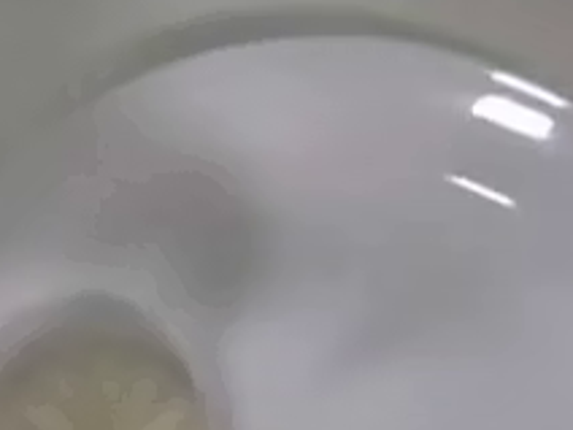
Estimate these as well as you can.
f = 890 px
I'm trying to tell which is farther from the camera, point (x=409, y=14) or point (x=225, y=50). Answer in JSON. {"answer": "point (x=409, y=14)"}
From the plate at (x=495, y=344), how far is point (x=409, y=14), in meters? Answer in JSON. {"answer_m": 0.125}
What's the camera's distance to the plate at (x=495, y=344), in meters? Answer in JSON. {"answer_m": 0.321}
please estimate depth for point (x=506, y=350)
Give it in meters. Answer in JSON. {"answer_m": 0.322}
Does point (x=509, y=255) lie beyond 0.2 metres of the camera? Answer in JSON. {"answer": true}
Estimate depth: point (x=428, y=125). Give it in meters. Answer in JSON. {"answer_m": 0.322}
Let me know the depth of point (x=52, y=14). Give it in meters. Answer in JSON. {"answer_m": 0.322}
